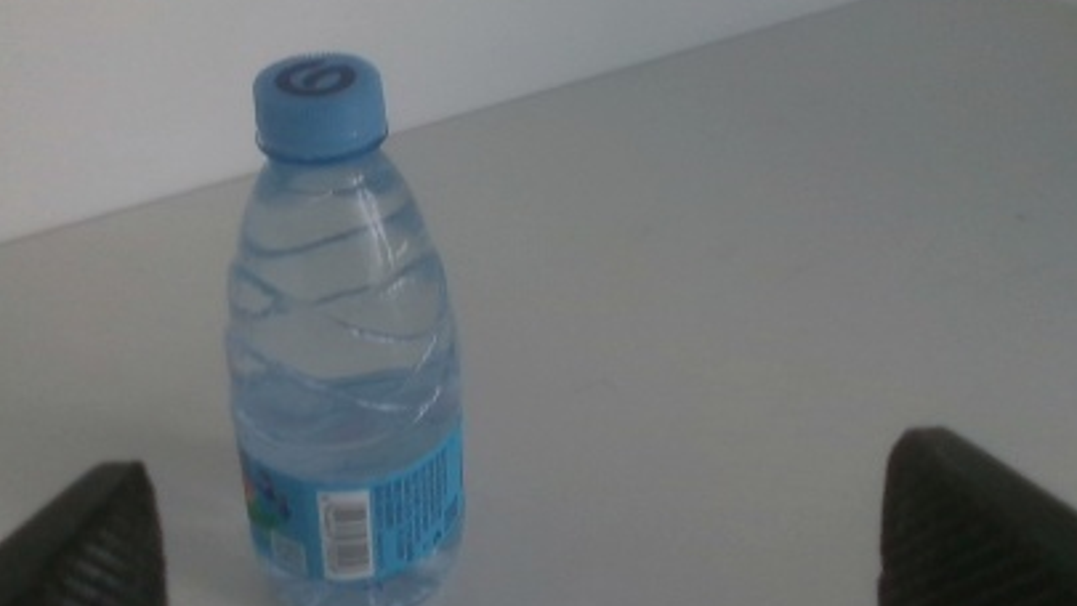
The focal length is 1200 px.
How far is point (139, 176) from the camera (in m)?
0.568
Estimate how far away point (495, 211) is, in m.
0.566
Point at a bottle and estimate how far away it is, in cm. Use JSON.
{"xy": [341, 346], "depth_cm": 32.0}
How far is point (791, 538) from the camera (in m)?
0.393
